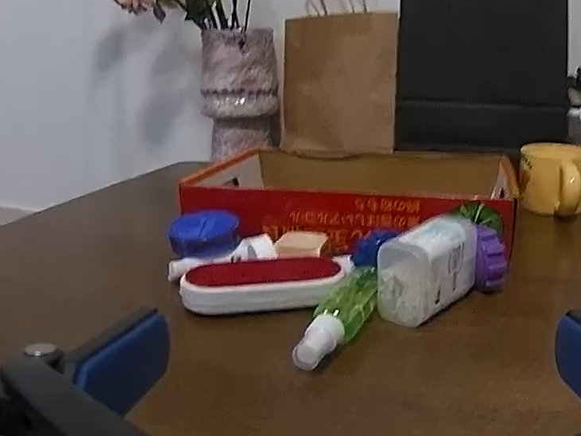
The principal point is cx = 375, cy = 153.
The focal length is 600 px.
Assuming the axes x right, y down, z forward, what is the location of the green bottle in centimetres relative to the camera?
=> (-1.5, 9.5, 39.6)
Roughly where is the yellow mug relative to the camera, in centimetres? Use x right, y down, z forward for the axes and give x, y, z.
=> (23.2, -0.5, 70.2)
